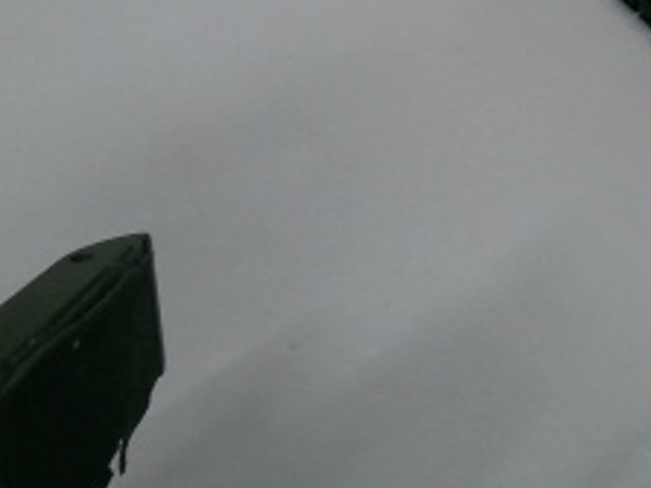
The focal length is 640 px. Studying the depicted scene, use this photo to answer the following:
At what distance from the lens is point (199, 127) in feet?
0.522

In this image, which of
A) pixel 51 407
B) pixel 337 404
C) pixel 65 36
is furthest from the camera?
pixel 65 36

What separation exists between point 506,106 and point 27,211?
4.65 inches

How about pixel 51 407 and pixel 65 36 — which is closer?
pixel 51 407

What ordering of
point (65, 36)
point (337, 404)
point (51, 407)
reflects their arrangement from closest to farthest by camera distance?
1. point (51, 407)
2. point (337, 404)
3. point (65, 36)

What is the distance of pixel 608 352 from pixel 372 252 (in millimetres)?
54

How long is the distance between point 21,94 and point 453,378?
12.7cm

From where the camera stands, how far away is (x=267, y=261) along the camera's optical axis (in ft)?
0.460

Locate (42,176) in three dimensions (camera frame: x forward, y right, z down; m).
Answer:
(0.152, -0.066, -0.016)

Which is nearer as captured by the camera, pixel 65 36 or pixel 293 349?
pixel 293 349

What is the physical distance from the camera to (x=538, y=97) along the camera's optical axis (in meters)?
0.162

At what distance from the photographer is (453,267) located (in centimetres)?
13.8

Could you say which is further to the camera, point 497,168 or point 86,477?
point 497,168

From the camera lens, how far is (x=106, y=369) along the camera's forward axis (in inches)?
3.10

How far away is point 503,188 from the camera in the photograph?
148mm

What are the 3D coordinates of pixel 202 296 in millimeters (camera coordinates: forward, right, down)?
(136, -25, 11)

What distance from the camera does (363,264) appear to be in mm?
139

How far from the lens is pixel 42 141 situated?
0.516ft

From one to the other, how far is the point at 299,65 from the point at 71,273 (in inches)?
4.10

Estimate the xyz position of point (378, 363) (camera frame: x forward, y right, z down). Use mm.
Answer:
(128, 11, 24)

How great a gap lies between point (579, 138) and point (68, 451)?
0.438 feet

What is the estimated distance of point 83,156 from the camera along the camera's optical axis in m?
0.155

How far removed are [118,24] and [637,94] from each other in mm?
143
